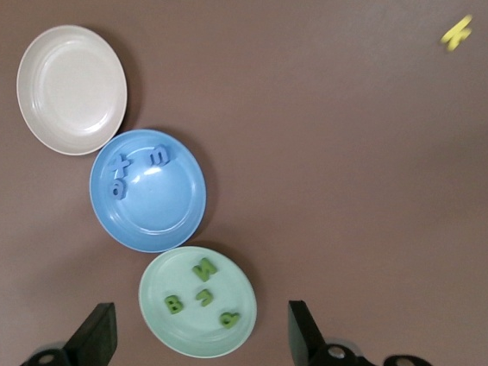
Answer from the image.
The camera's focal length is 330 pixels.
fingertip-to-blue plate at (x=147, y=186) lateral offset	Left by 11.1 centimeters.
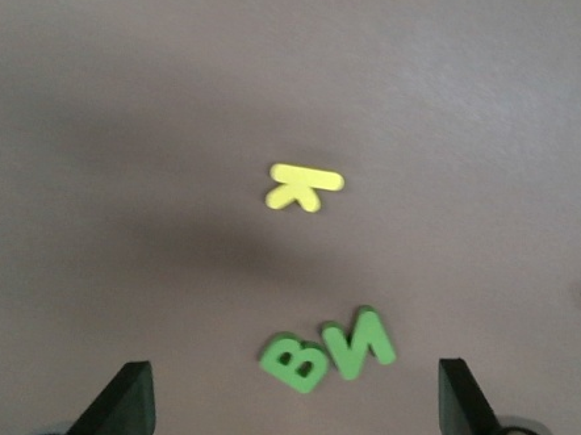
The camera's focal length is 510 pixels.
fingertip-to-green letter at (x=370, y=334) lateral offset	Right by 3.2 centimeters.
